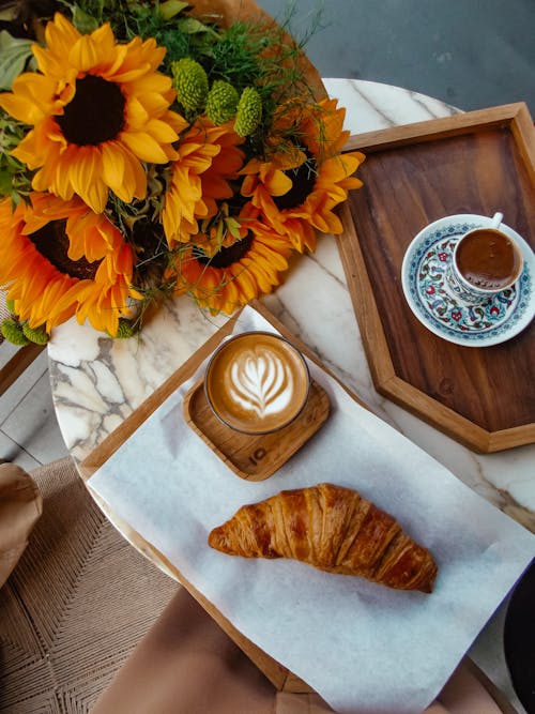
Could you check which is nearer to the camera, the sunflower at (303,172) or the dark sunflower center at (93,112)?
The dark sunflower center.
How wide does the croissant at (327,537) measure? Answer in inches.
Roughly 2.6 in.
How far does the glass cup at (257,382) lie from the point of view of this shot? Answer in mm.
Roughly 709 mm.
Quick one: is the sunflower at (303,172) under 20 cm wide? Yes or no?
Yes.
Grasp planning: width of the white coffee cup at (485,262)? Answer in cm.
Roughly 5.6 cm.
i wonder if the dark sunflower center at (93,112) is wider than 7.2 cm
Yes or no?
No.
